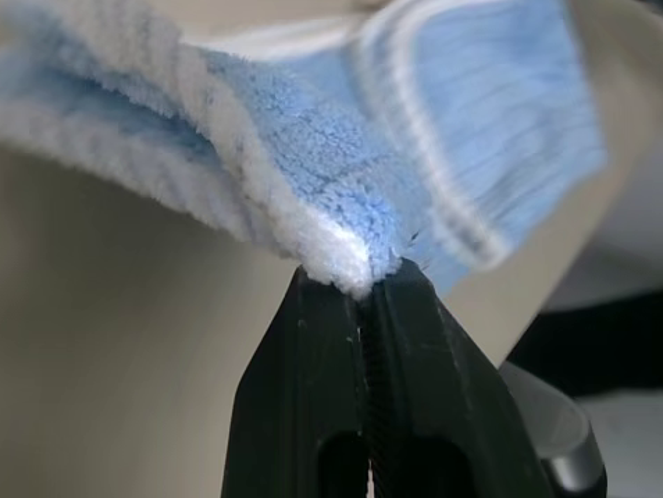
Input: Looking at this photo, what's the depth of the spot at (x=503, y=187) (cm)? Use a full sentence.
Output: The estimated depth of the spot at (x=503, y=187) from the camera is 24.1 centimetres.
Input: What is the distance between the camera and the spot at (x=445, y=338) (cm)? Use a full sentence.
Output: The camera is separated from the spot at (x=445, y=338) by 7.1 centimetres.
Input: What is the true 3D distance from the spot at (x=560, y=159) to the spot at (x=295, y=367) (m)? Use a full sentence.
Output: The 3D distance between the spot at (x=560, y=159) and the spot at (x=295, y=367) comes to 0.241 metres.
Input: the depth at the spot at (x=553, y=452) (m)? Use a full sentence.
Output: The camera sees the spot at (x=553, y=452) at a depth of 0.431 metres.
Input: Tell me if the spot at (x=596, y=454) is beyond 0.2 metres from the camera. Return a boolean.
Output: true
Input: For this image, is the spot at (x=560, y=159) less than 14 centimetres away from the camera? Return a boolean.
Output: false
